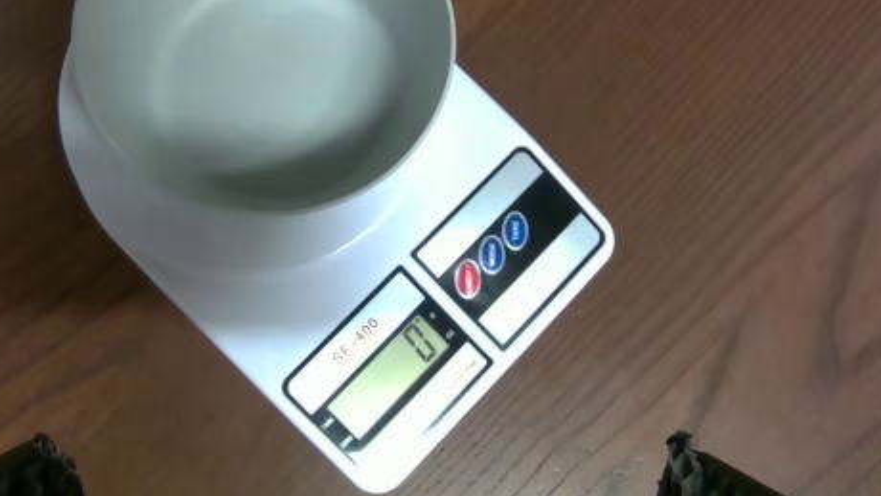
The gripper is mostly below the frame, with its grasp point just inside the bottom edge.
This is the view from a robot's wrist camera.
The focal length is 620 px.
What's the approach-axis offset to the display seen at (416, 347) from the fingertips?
13.9 cm.
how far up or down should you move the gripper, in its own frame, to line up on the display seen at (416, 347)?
Down: 6.7 cm.
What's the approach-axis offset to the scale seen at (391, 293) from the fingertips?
14.8 cm.
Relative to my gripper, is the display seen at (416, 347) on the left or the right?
Right.
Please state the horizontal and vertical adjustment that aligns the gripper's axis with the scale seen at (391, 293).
Right: 0.8 cm / down: 4.8 cm.
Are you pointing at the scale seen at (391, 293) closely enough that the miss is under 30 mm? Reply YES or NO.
NO.
